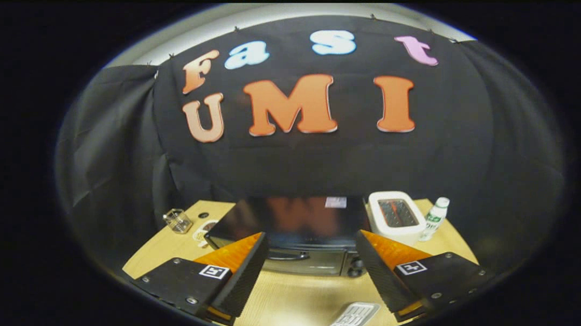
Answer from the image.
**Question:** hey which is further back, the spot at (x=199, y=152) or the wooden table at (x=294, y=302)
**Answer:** The spot at (x=199, y=152), I'd say.

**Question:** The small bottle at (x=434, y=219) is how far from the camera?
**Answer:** Roughly 0.339 m from the viewpoint.

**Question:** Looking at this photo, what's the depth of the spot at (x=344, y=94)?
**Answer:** Depth: 0.569 m.

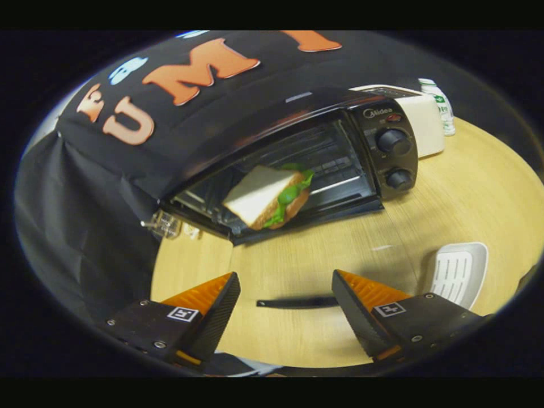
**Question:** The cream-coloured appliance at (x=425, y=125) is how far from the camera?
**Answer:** Roughly 0.189 m from the viewpoint.

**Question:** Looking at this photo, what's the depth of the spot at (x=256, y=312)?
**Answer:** Depth: 0.248 m.

